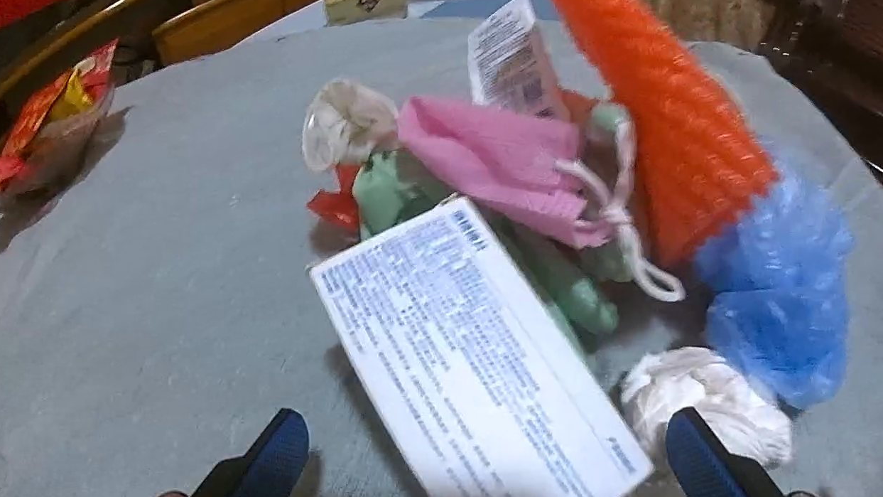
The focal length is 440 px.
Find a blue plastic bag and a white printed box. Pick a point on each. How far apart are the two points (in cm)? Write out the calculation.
Blue plastic bag: pixel (777, 283), depth ≈ 12.5 cm
White printed box: pixel (479, 382), depth ≈ 11.2 cm
Difference in the image plane ≈ 10.4 cm
Depth difference = 12.5 − 11.2 = 1.3 cm
Straight-line distance = √(difference in the image plane² + depth difference²) = √(10.4² + 1.3²) = 10.5 cm
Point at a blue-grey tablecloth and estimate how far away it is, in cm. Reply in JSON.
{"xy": [131, 290], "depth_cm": 20.0}
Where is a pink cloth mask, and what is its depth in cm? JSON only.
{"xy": [500, 162], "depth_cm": 13.2}
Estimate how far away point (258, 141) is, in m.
0.30
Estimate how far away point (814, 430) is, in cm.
12.9
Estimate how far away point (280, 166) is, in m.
0.27
